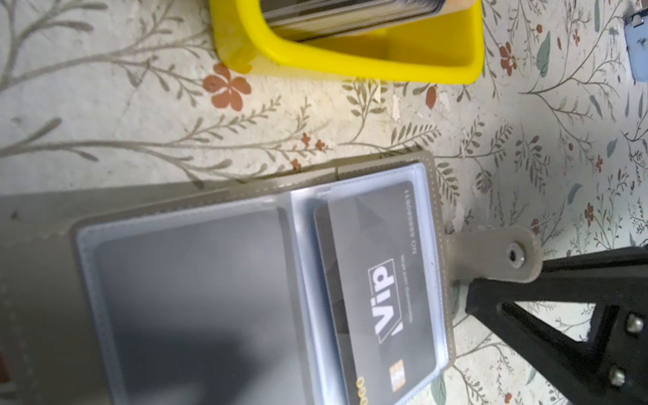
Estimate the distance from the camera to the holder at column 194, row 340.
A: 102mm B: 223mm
A
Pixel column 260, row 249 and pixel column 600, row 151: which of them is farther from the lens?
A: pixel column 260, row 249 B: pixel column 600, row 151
B
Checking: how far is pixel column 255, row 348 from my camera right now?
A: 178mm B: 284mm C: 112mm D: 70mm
C
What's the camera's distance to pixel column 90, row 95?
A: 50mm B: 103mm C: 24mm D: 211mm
B
